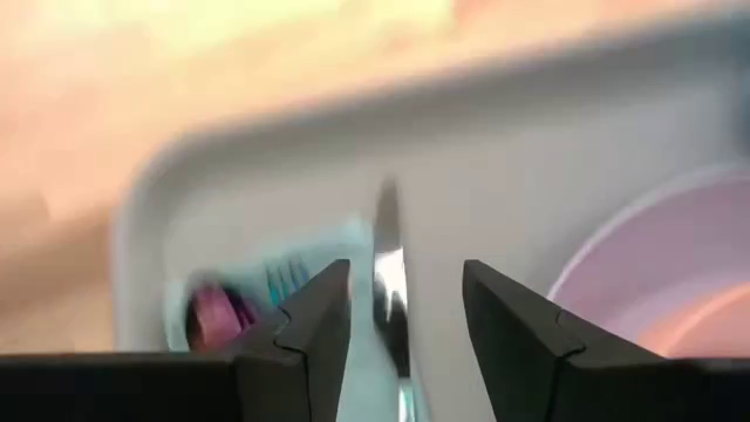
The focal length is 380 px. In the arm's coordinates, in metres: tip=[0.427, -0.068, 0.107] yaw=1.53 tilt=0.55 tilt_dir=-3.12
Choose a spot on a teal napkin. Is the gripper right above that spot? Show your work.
Teal napkin: pixel (368, 402)
Spot straight below the gripper: (404, 285)
Error right in the image ≈ -0.019 m
Error up in the image ≈ -0.062 m
Image right, in the arm's axes = (cos(yaw), sin(yaw)) = (cos(1.53), sin(1.53)) = (0.041, 0.999)
Image up, in the arm's axes = (-sin(yaw), cos(yaw)) = (-0.999, 0.041)
Move = error right × image right + error up × image up = -0.019 × (0.041, 0.999) + (-0.062) × (-0.999, 0.041) = (0.061, -0.022) m
Goal = tip + move = (0.427, -0.068) + (0.061, -0.022) = (0.488, -0.090) m
Length of the move = √(0.061² + (-0.022)²) = 0.065 m
Lined up (within 0.02 m)? 0.065 ≥ 0.02, so no
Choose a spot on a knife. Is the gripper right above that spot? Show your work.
Knife: pixel (389, 277)
Spot straight below the gripper: (404, 285)
Error right in the image ≈ -0.008 m
Error up in the image ≈ 0.005 m
Image right, in the arm's axes = (cos(yaw), sin(yaw)) = (cos(1.53), sin(1.53)) = (0.041, 0.999)
Image up, in the arm's axes = (-sin(yaw), cos(yaw)) = (-0.999, 0.041)
Move = error right × image right + error up × image up = -0.008 × (0.041, 0.999) + 0.005 × (-0.999, 0.041) = (-0.005, -0.008) m
Goal = tip + move = (0.427, -0.068) + (-0.005, -0.008) = (0.422, -0.076) m
Length of the move = √((-0.005)² + (-0.008)²) = 0.009 m
Lined up (within 0.02 m)? 0.009 < 0.02, so yes
